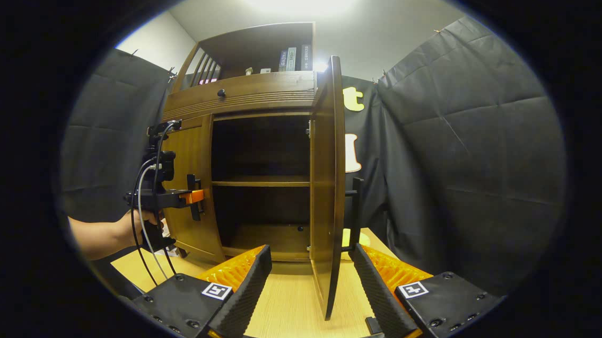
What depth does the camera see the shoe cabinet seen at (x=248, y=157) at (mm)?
807 millimeters.

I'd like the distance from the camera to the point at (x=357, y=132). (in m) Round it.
1.45 meters.

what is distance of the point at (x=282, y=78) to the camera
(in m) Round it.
0.48 meters.

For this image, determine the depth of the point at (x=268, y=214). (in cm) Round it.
89 centimeters.

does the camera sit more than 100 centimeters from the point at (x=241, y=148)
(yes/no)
No.

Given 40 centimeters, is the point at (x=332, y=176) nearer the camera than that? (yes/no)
Yes.

